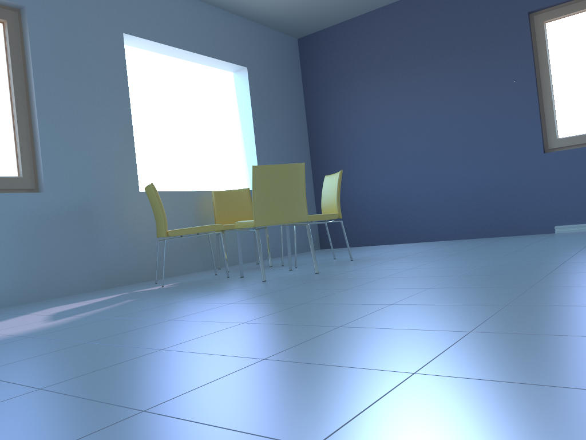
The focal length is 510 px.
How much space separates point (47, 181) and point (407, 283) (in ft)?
8.24

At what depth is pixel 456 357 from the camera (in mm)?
1077

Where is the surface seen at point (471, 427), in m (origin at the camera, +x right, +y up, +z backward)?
(0.26, -0.30, -0.73)

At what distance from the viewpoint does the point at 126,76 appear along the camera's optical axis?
4.02 m

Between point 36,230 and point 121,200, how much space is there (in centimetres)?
69

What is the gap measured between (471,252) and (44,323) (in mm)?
2624

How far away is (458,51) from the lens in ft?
16.1

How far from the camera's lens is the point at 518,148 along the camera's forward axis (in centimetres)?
462

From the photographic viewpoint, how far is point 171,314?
2116mm

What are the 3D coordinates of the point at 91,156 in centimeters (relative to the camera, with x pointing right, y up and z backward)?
(-147, 47, -370)

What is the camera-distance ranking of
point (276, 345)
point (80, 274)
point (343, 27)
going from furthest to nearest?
1. point (343, 27)
2. point (80, 274)
3. point (276, 345)

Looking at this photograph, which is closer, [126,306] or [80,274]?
[126,306]

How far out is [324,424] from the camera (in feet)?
2.62

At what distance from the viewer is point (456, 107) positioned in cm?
493

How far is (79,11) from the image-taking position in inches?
147

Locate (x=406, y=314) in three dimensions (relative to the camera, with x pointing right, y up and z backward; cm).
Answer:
(36, -30, -160)

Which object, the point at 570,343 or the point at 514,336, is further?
the point at 514,336

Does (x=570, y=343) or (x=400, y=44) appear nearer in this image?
(x=570, y=343)

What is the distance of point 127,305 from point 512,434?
2.25 m

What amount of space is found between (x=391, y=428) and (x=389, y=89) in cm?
496

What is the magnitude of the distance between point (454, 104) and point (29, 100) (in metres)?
3.70

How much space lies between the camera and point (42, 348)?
1677 mm

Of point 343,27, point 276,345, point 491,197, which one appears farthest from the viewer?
point 343,27
